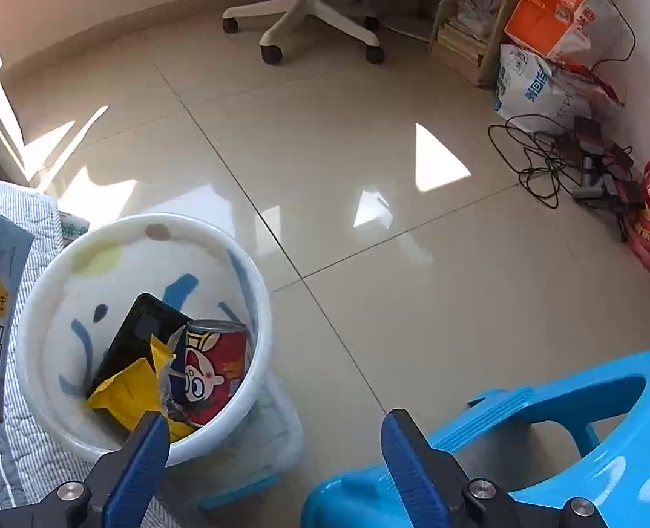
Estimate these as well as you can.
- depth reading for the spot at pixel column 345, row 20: 1012 millimeters
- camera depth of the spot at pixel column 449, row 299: 622 millimeters
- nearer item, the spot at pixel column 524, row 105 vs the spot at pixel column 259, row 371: The spot at pixel column 259, row 371
